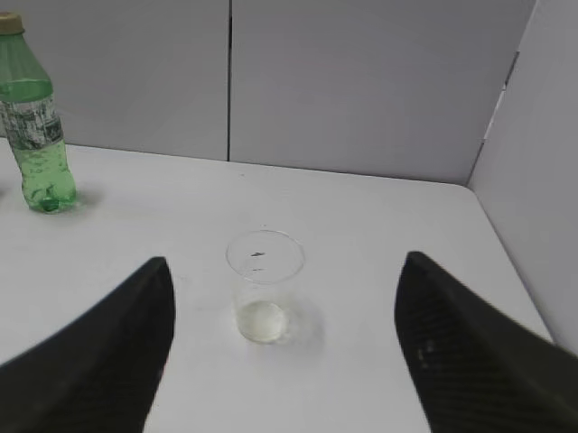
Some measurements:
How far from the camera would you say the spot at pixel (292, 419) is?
Approximately 0.373 meters
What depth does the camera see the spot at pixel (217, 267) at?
Approximately 0.514 meters
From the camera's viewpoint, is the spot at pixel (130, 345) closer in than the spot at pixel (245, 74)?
Yes
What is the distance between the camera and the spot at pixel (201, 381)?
Approximately 0.395 meters
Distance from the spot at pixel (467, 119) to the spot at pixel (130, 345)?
Approximately 0.673 meters
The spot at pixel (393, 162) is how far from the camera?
Approximately 0.722 meters
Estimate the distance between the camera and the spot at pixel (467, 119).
Approximately 0.673 meters
